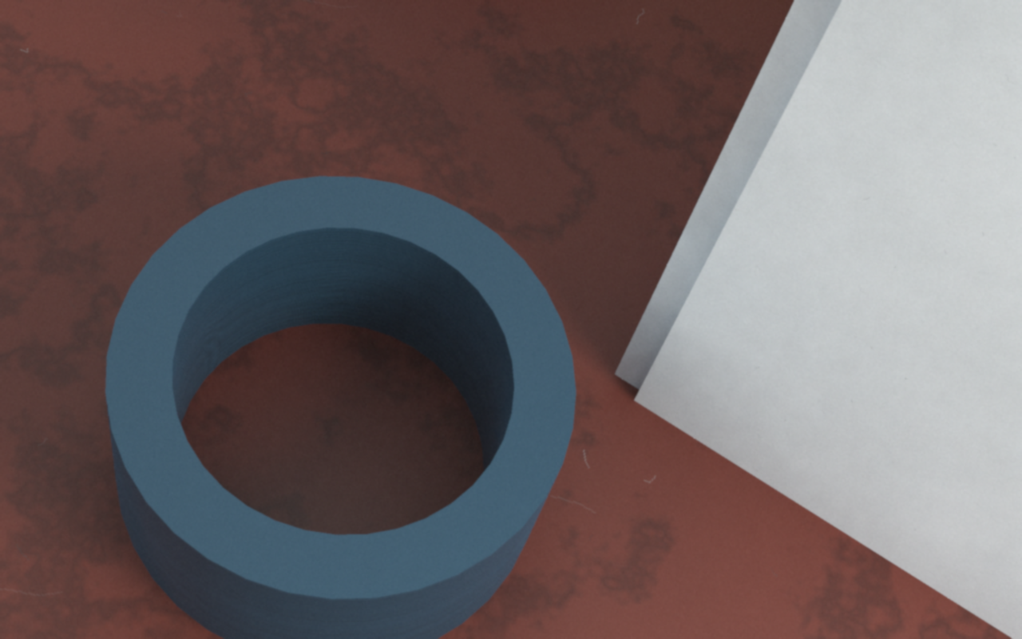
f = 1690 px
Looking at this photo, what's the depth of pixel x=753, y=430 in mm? 419 mm
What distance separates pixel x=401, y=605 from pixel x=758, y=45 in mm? 222 mm
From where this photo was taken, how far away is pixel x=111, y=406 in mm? 364 mm
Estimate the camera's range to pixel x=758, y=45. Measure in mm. 502 mm
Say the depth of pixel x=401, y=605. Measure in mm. 362 mm
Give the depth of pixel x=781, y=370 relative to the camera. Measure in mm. 392 mm
